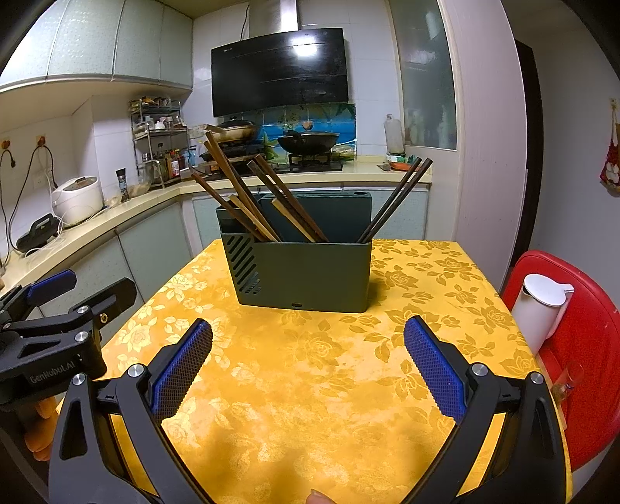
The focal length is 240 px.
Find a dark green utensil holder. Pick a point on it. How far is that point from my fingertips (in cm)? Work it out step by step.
Where the fingertips would meet: at (309, 320), depth: about 12.9 cm
Dark green utensil holder: at (295, 273), depth: about 33.1 cm
Ahead = object depth - fingertip depth = 33.1 - 12.9 = 20.2 cm
Right of the fingertips: about -1.8 cm
Down from the fingertips: about -1.0 cm
Total distance = sqrt(ahead^2 + right^2 + down^2) = sqrt(20.2^2 + (-1.8)^2 + (-1.0)^2) = 20.3 cm
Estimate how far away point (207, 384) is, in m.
0.238
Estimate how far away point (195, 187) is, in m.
1.047
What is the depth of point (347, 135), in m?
1.356
